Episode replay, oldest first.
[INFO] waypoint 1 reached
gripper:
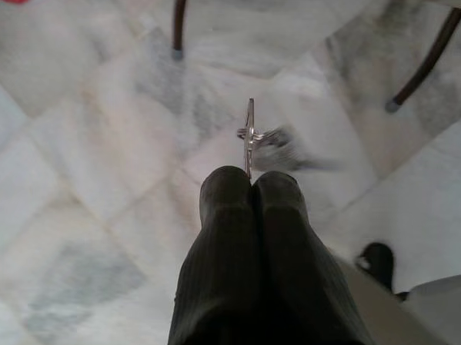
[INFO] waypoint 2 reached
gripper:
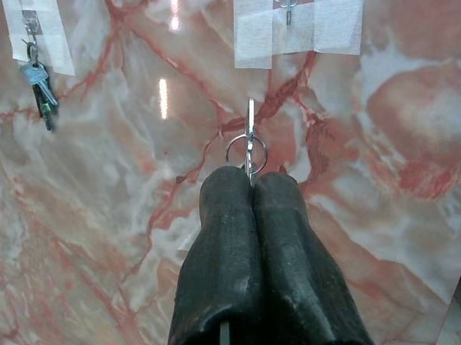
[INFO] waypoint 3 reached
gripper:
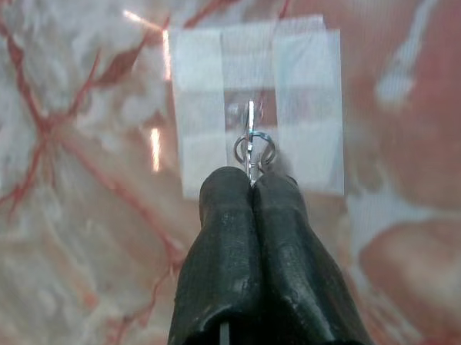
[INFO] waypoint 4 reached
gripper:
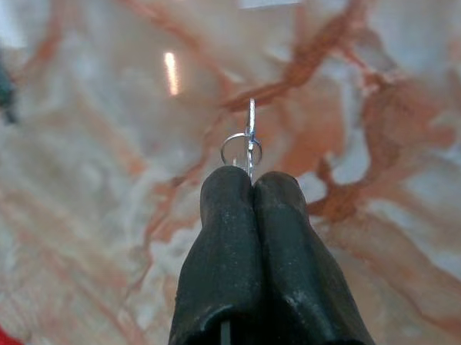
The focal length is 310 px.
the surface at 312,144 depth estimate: 7 inches
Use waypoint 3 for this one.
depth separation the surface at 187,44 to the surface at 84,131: 2 inches
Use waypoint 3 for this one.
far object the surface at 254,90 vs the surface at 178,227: the surface at 178,227
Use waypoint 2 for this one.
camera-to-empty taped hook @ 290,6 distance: 9 inches
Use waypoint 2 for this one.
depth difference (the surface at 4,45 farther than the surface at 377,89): 5 inches
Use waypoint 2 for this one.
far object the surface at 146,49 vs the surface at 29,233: the surface at 29,233
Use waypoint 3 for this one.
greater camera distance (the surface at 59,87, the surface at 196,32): the surface at 59,87
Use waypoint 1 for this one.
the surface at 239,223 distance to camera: 3 inches
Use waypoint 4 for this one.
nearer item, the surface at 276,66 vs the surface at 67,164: the surface at 276,66
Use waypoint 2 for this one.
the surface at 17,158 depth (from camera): 18 inches
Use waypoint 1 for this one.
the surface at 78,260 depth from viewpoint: 24 inches
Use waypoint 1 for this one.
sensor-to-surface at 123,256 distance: 24 inches
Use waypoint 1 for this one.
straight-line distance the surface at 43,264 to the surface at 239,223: 27 inches
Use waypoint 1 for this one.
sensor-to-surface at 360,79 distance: 26 inches
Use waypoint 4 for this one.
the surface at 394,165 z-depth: 7 inches
